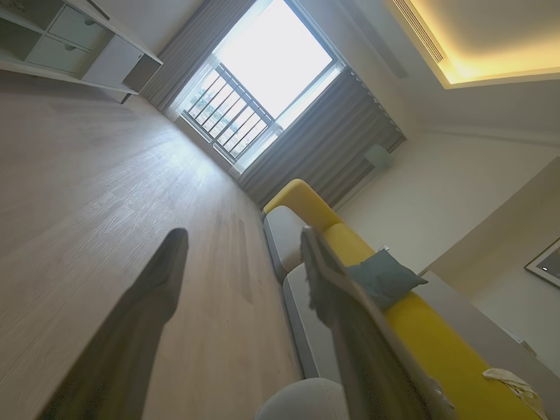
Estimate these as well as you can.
Q1. What's the depth of the yellow-backed sofa at [406, 315] in this frame? Report lengths in m. Number only.
A1. 1.68

Q2. depth of pixel [457, 201]
Report lengths in m. Number only.
A2. 2.30

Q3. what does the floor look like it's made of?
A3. It looks like light wood planks or a wood-look laminate.

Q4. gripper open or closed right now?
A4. open, fingers apart

Q5. For the log: distance between the yellow-backed sofa at [406, 315] and pixel [437, 260]? Report lengths in m. Number only.
A5. 0.59

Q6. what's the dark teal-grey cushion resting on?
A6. the yellow and grey sofa

Q7. From where the camera sits, does pixel [327, 48] lie nearer than pixel [437, 260]? Yes or no?
A7. no

